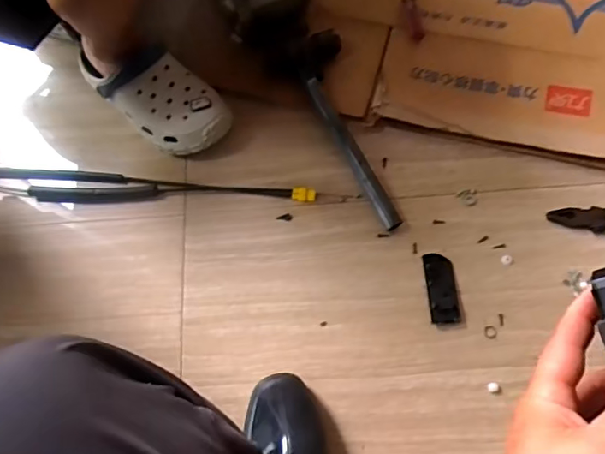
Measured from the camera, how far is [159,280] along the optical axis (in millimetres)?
769

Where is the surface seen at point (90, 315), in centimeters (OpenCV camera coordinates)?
(-30.9, 12.9, 76.6)

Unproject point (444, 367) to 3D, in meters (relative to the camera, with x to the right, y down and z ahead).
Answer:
(0.186, 0.184, 0.683)

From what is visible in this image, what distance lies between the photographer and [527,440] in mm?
253

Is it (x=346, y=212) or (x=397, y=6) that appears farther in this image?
(x=397, y=6)

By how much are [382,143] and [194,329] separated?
1.275 feet

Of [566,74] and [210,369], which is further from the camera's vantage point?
[566,74]

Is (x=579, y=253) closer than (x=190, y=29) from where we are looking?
Yes

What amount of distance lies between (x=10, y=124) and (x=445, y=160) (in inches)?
52.66

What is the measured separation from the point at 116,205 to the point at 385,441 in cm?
52.5

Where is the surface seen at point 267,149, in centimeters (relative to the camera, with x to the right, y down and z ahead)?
(-5.4, -12.0, 81.1)

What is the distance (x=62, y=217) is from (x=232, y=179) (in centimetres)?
28.1

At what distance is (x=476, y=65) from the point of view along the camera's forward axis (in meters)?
0.813

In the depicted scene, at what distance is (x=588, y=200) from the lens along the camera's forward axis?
28.74 inches

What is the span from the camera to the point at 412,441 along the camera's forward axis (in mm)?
654

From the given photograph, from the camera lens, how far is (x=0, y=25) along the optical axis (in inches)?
25.13

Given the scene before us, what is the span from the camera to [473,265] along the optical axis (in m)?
0.721

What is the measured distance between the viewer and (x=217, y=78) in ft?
2.701

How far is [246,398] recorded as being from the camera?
683 millimetres

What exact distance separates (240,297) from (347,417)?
0.717 ft

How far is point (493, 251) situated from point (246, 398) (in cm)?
39.3
